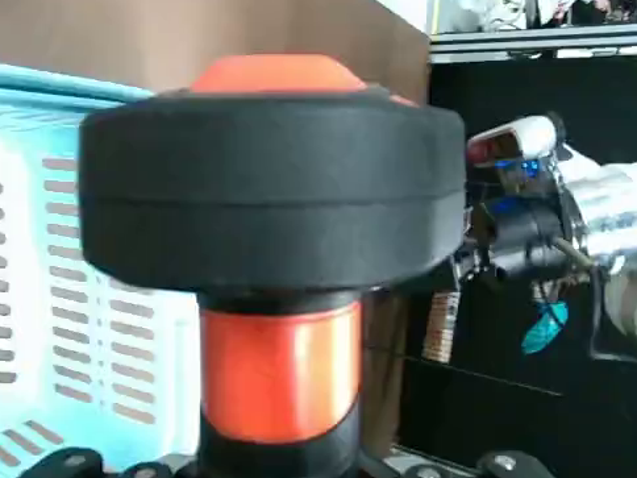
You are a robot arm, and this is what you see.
how far apart the surface at (375, 296) and the surface at (375, 354)
(in cm) Leave out the unit.
16.0

How much further from the lens than the surface at (21, 74) is the surface at (54, 362), in cm? Leave out the unit.
21.0

Given the surface at (37, 169) and the surface at (490, 83), return the one closer to the camera.
surface at (37, 169)

camera to the surface at (44, 86) longer than camera to the surface at (375, 354)? Return a boolean.
False

What distance is the surface at (375, 296) from the camera at, in cm? Leave out the unit.
120.3

